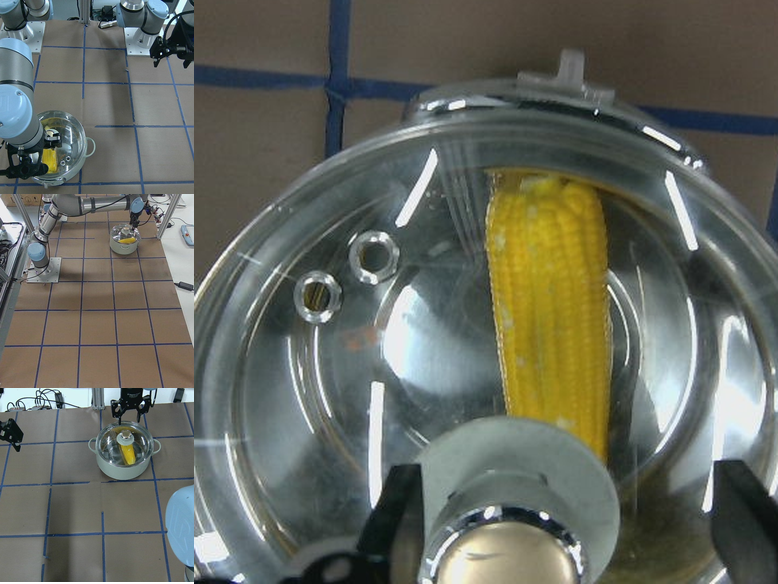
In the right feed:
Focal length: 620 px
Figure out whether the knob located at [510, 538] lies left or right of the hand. Left for the knob located at [510, 538].
